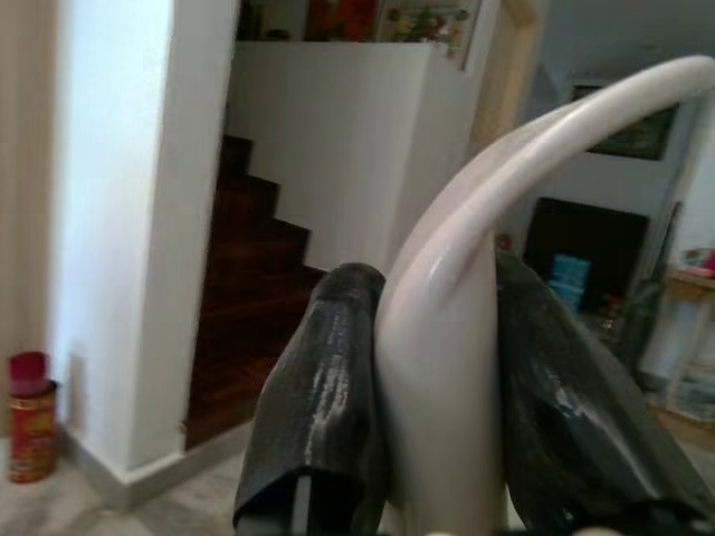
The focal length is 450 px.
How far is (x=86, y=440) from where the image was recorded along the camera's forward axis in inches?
43.54

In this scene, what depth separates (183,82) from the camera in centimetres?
87.9

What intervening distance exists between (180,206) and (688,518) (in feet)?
3.089

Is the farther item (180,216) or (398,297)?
(180,216)

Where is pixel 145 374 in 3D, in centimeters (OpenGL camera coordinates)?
(-44.9, -24.0, -96.8)

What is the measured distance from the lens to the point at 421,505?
2.65 inches

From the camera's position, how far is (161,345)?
0.977 m

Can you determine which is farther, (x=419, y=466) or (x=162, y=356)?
(x=162, y=356)

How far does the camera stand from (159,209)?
34.95 inches

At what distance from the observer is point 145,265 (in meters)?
0.912

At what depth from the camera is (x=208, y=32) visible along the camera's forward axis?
0.903 metres

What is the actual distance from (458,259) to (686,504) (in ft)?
0.204

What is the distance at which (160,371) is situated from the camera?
99.6cm

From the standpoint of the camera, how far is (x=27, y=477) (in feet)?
3.498

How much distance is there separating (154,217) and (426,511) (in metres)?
0.922

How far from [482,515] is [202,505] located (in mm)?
1242

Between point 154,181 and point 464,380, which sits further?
point 154,181

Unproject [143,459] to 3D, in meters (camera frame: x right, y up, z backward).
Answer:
(-0.490, -0.456, -1.044)

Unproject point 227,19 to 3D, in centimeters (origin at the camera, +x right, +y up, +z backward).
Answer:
(-26.4, 50.0, -93.0)

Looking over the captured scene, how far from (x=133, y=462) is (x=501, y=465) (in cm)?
117.3
